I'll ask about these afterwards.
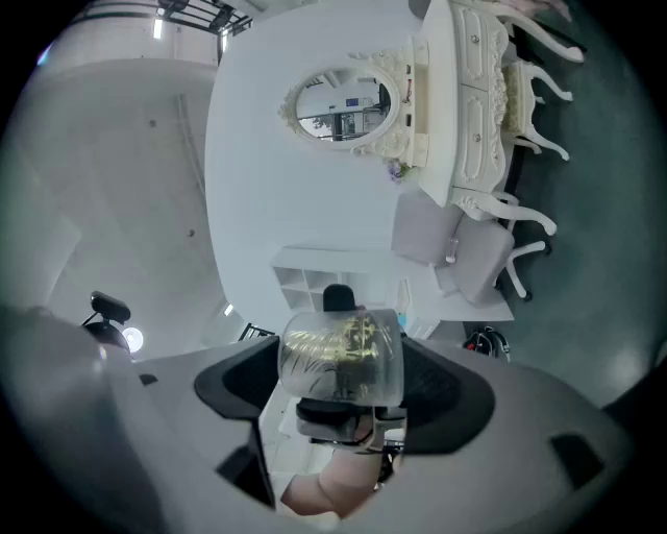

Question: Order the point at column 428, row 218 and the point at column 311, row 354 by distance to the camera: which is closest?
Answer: the point at column 311, row 354

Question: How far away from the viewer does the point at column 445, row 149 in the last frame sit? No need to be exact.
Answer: ~18 inches

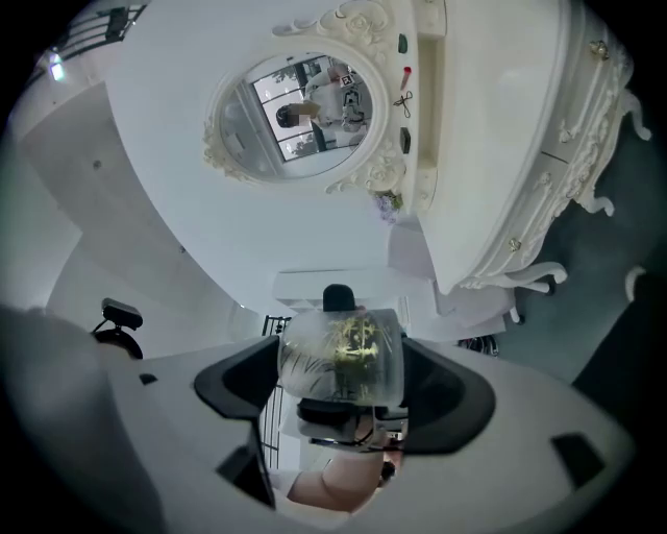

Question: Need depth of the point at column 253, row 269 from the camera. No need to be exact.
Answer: ~54 inches

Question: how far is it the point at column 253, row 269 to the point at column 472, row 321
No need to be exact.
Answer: ~67 inches

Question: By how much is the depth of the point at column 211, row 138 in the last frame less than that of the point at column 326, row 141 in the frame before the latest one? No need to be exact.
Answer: 16 inches

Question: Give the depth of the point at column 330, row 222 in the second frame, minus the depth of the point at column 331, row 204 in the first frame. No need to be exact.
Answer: -10 inches

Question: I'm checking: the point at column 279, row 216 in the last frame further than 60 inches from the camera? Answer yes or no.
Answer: no

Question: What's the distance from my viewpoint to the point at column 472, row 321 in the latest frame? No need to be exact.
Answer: ~27 inches

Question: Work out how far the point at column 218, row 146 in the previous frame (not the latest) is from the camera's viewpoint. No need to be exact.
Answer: ~37 inches

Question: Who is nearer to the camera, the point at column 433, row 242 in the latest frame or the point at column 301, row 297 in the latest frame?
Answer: the point at column 433, row 242 in the latest frame

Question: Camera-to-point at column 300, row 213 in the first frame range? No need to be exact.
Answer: ~47 inches

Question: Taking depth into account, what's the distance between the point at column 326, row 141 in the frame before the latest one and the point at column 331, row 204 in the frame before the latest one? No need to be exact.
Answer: ~17 inches

